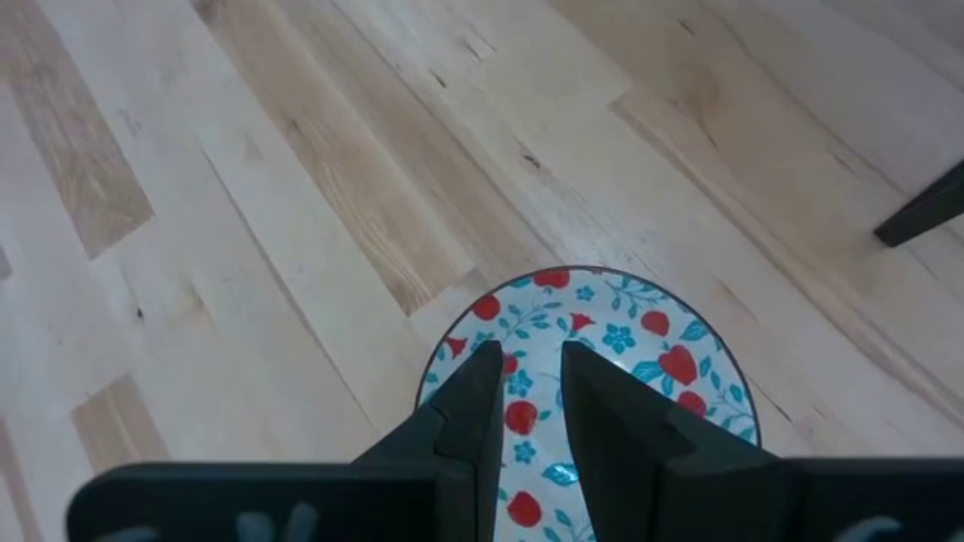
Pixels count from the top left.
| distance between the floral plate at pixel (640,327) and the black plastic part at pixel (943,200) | 12.6 cm |
